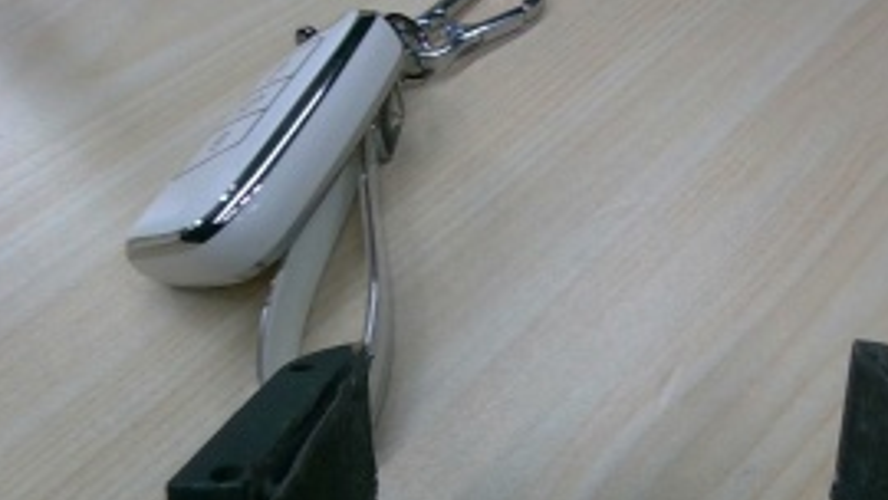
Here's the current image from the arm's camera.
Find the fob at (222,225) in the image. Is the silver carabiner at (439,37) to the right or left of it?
Right
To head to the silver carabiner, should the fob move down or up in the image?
Up
